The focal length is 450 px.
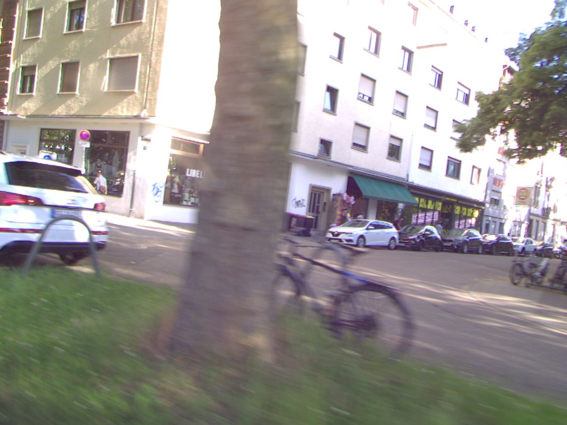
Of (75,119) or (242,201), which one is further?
(75,119)

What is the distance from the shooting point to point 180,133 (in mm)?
19472

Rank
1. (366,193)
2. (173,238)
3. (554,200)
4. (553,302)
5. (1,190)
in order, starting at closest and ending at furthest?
(1,190) < (553,302) < (173,238) < (366,193) < (554,200)

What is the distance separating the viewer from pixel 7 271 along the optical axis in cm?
658

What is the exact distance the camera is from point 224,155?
301cm

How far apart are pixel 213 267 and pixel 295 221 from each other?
20.1 metres

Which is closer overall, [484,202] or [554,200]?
[484,202]

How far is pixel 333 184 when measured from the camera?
26.3 meters

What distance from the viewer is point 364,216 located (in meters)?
25.2

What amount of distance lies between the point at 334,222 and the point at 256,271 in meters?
22.8

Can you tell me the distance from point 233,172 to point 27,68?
85.5ft

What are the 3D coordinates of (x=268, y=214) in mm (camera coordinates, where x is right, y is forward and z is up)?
(-103, 3122, -13)

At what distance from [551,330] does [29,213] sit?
8.56 meters

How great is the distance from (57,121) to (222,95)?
71.2 feet

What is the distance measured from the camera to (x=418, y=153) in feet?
105

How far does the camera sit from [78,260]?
23.8 feet

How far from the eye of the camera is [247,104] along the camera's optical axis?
2907 millimetres

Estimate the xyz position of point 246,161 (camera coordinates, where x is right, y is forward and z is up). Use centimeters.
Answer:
(-24, 295, 32)

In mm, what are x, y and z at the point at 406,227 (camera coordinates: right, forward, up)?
(7188, 26292, -856)

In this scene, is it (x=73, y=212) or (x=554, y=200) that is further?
(x=554, y=200)

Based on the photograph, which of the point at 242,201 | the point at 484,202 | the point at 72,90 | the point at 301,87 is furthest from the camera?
the point at 484,202

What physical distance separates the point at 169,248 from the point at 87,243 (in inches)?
209

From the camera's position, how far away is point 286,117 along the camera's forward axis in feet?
10.2
